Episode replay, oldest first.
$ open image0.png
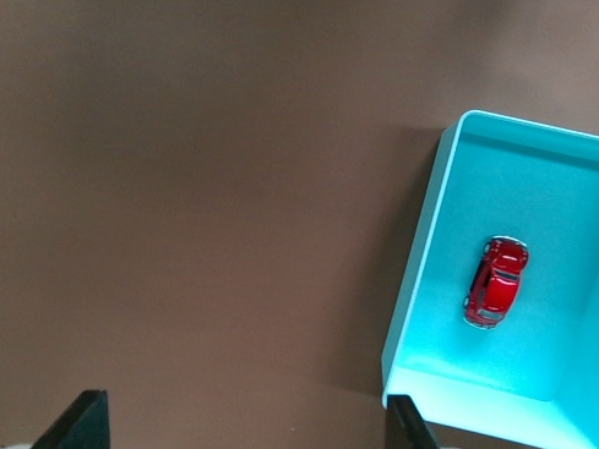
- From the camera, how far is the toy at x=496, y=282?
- 50.9 cm
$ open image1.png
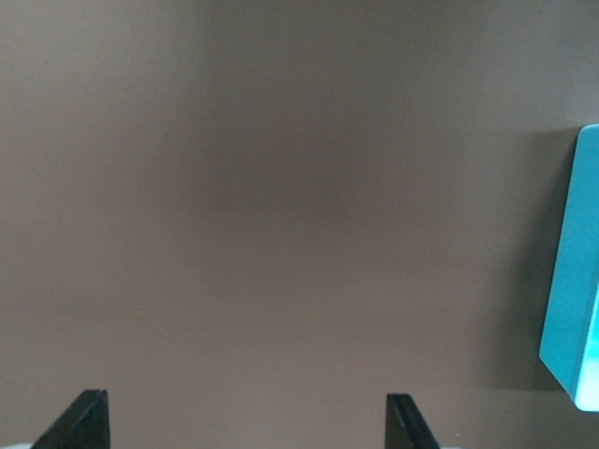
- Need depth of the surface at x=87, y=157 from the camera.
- 51.2 cm
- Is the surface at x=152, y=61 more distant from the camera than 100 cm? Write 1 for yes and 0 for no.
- 0
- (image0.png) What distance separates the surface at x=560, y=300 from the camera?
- 54.9 cm
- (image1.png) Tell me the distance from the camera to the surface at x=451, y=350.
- 57.5 cm
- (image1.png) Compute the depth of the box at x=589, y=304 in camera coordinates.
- 46.1 cm
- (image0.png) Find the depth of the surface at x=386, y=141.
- 52.1 cm
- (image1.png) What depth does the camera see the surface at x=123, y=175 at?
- 51.8 cm
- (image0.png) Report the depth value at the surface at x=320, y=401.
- 57.5 cm
